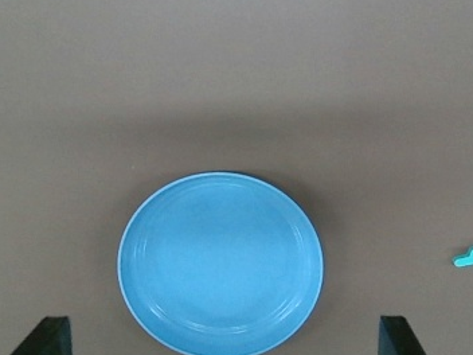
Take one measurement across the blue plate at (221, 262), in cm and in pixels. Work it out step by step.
Real span: about 19.6 cm
Edge pixels: (118, 266), (321, 266)
Span in pixels = 321 - 118 = 203 px
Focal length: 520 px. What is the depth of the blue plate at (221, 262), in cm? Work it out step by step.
Depth = focal length * real span / span in pixels = 520 * 19.6 / 203 = 50.2 cm
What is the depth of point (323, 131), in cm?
49.8
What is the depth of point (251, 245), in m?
0.52
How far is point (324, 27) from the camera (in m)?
0.48
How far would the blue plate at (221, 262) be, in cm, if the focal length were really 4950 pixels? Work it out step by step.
Depth = focal length * real span / span in pixels = 4950 * 19.6 / 203 = 477.9 cm
